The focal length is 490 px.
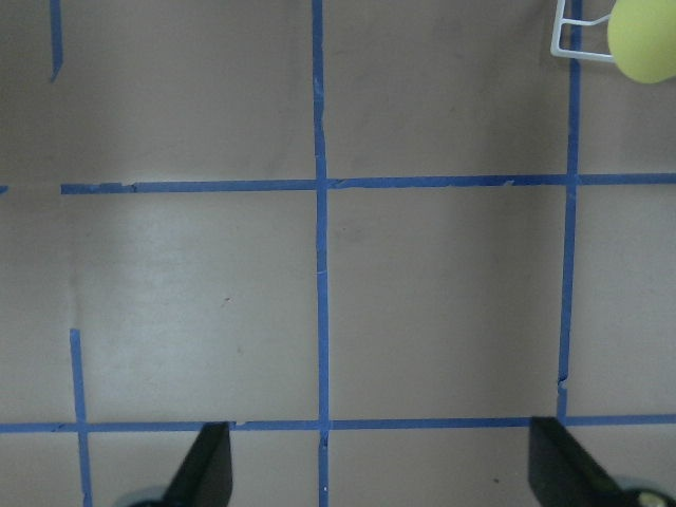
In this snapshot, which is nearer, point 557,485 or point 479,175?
point 557,485

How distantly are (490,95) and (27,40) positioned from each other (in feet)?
1.42

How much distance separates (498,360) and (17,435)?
0.49m

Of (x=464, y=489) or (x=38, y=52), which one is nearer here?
(x=38, y=52)

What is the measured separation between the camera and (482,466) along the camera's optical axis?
0.50m

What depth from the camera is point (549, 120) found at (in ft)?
1.50

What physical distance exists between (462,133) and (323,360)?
0.26 meters

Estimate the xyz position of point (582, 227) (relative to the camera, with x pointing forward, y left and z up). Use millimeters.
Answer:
(469, -231, 25)

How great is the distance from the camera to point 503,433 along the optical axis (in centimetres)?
49.4

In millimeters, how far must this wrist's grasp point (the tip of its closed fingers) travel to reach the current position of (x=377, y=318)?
322

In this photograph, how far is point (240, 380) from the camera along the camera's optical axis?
1.607 ft

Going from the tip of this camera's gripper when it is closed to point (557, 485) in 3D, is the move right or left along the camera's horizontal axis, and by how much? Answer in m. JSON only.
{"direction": "right", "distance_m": 0.044}

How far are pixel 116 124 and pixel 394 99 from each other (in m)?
0.26

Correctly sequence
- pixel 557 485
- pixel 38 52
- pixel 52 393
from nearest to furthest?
pixel 557 485 → pixel 38 52 → pixel 52 393

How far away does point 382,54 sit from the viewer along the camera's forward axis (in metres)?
0.45

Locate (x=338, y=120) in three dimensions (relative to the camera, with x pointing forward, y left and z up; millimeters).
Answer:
(460, 2, 124)

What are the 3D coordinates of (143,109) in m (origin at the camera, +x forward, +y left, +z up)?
(0.460, 0.185, 0.135)

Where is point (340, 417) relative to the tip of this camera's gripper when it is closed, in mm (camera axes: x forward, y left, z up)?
(333, 11, -107)

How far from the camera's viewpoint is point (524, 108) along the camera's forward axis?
45.6cm

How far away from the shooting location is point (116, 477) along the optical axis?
503 millimetres

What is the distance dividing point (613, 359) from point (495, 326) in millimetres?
122

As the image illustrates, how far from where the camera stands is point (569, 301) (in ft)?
1.57

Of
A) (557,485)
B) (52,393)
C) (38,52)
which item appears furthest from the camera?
(52,393)

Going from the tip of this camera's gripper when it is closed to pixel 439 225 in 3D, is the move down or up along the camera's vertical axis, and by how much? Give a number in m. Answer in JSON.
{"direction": "up", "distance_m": 0.085}

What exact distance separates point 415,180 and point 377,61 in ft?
0.37

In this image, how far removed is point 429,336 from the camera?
483 millimetres

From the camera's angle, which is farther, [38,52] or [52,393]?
[52,393]
